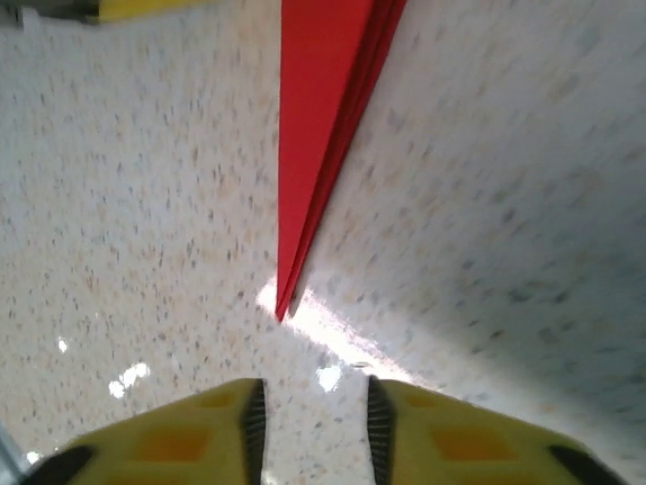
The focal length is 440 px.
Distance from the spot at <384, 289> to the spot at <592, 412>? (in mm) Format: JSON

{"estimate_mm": 61}

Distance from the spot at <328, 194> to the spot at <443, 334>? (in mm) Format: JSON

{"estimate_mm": 55}

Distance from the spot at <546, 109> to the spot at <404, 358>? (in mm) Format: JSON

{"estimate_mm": 79}

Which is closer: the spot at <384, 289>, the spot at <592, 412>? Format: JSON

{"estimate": "spot at <592, 412>"}

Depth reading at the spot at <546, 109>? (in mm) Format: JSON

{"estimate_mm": 111}

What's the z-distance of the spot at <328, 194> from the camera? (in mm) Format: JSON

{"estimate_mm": 141}

